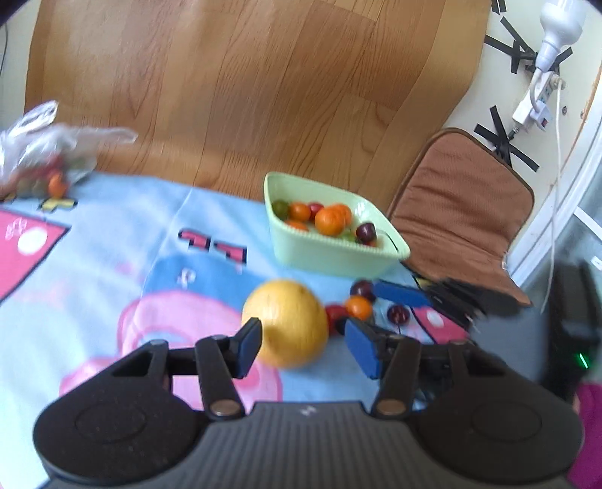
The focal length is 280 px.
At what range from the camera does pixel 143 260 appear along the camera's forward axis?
0.754 ft

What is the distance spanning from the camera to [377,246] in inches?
14.47

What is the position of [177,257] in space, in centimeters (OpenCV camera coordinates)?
(-12.6, -0.1, 25.0)

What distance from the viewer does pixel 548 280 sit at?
0.511m

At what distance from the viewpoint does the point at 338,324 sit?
0.760 feet

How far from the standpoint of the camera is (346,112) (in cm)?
37.2

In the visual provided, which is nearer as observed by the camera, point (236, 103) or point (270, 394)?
point (270, 394)

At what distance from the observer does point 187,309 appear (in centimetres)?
20.9

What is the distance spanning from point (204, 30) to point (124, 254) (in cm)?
30.9

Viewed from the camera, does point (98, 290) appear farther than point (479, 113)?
No

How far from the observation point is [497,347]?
15.8 centimetres

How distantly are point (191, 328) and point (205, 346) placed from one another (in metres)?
0.122

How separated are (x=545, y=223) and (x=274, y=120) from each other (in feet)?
2.203

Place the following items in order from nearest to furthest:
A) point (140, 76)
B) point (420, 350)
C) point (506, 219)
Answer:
point (420, 350) → point (140, 76) → point (506, 219)

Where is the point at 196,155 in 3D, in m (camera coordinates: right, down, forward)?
(-0.173, -0.160, 0.389)

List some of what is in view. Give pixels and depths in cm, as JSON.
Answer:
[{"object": "big yellow grapefruit", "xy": [286, 324], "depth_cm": 17.4}, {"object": "wooden board", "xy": [245, 83], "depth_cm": 32.7}, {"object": "cartoon blanket", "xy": [124, 248], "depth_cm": 23.0}]

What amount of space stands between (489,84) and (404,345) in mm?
507

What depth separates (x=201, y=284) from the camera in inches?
9.30
